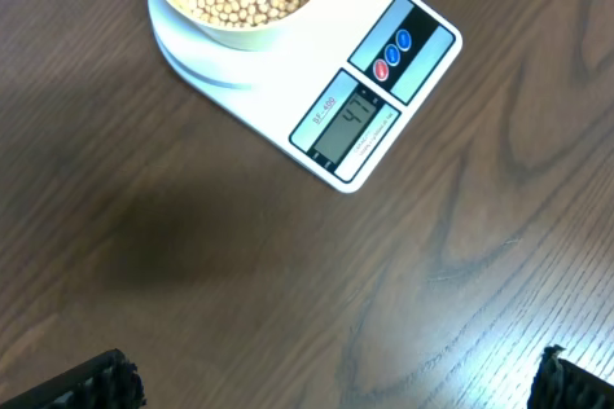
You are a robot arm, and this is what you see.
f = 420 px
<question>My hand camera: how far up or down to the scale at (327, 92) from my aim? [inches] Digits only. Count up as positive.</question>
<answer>1.2</answer>
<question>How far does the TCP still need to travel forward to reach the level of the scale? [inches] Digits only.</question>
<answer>9.8</answer>
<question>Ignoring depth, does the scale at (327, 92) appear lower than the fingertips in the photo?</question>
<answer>no</answer>
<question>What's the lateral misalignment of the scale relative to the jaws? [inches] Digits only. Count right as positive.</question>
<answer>-0.3</answer>
